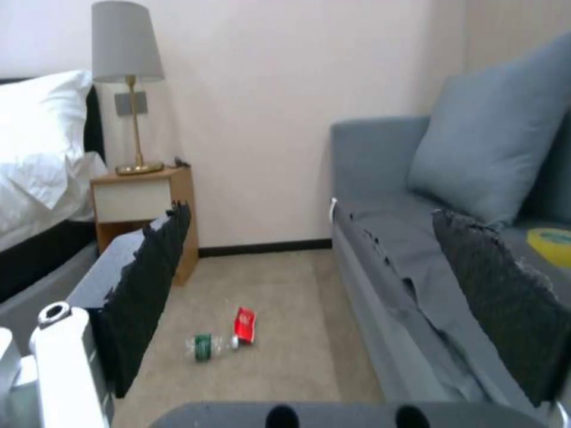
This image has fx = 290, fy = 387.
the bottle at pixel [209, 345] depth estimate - 100 centimetres
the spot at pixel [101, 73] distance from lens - 131 centimetres
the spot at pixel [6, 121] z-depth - 134 centimetres
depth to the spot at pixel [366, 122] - 154 centimetres
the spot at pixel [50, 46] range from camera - 160 centimetres
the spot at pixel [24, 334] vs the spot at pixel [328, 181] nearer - the spot at pixel [24, 334]
